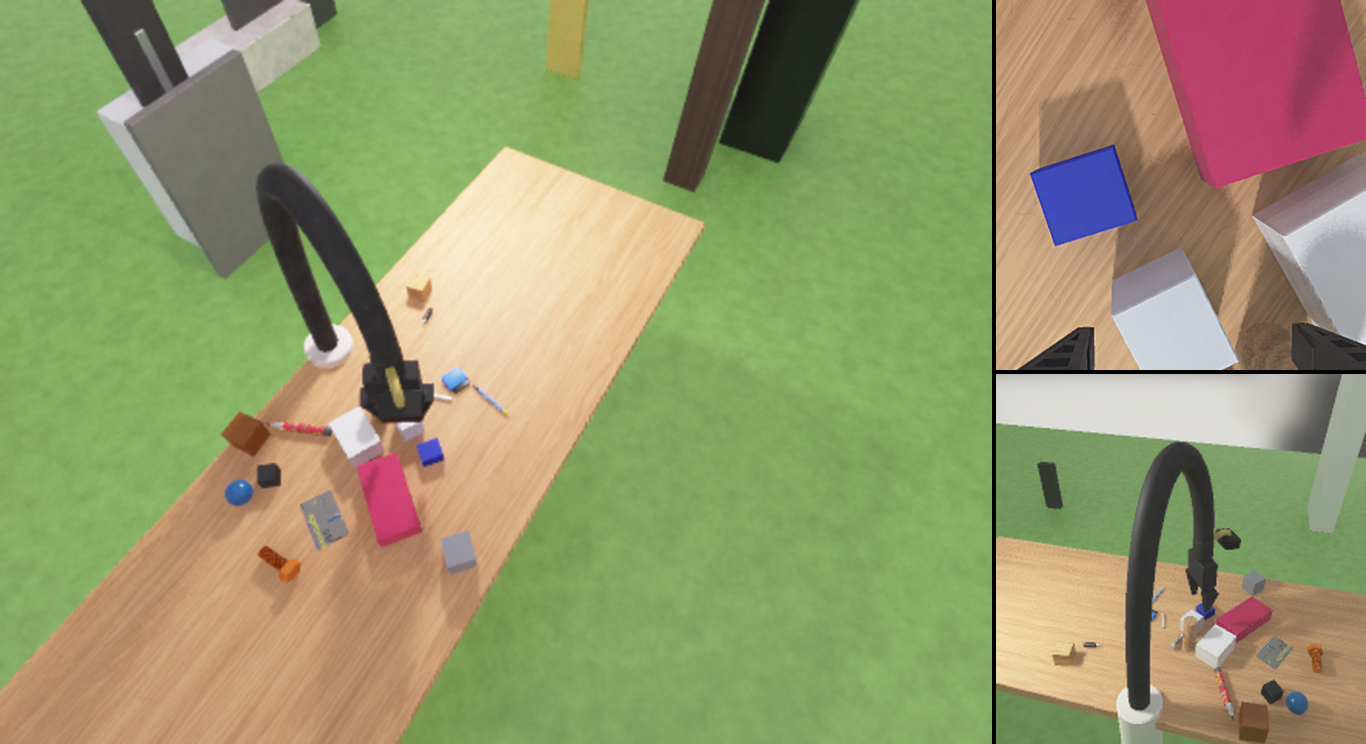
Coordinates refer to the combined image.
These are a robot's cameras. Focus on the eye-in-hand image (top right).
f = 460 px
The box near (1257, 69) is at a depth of 190 mm.
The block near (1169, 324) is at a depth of 189 mm.
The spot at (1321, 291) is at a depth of 195 mm.
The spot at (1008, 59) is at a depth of 207 mm.
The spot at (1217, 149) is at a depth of 191 mm.
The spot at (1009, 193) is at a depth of 215 mm.
